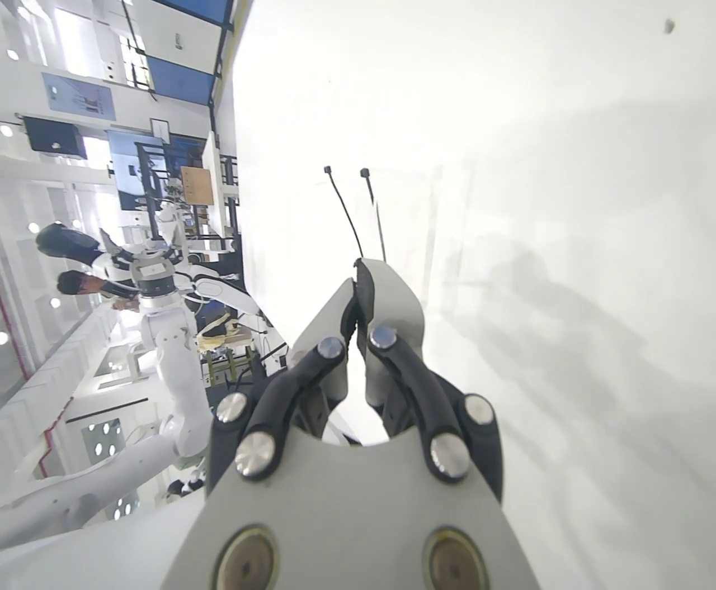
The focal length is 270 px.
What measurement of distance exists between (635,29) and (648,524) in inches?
7.26

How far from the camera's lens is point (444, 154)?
15.0 cm

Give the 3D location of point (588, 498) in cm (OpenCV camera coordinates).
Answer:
(10.2, 9.6, 11.3)

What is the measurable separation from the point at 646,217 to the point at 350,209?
19.0 centimetres

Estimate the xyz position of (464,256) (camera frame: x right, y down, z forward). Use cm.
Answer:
(6.0, -1.7, 14.7)

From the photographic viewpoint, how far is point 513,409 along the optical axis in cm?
13.6

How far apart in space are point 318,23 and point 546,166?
26.9cm

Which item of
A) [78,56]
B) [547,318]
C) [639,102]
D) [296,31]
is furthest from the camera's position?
[78,56]

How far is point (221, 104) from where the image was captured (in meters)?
3.135

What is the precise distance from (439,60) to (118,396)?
5.760 m

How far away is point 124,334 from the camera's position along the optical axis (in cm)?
429.8

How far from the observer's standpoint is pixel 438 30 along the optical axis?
0.140 metres

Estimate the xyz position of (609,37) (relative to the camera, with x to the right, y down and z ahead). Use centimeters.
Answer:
(9.1, -9.1, 9.0)

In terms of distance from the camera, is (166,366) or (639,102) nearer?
(639,102)

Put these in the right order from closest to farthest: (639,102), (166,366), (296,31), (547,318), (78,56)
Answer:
(639,102) < (547,318) < (296,31) < (166,366) < (78,56)

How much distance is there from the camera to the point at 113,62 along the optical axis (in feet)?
11.798

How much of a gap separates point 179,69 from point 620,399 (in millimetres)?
4480

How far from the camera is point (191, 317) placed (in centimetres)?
59.4

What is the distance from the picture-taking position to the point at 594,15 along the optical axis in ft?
0.302

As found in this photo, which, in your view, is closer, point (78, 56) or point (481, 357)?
point (481, 357)

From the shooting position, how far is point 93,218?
3.887 metres

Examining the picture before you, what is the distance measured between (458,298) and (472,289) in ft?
0.036

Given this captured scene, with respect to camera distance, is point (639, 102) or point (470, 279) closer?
point (639, 102)
